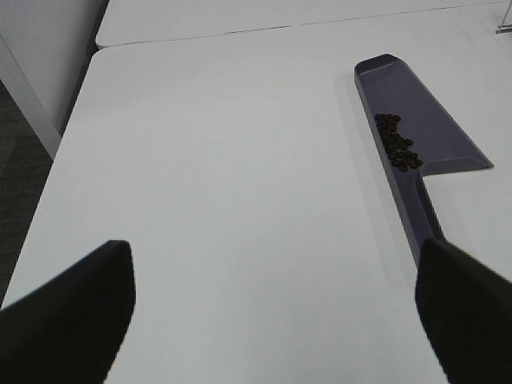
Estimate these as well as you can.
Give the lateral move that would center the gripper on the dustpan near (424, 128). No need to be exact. right: 18 centimeters
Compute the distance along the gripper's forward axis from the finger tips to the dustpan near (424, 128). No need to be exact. 39 centimeters
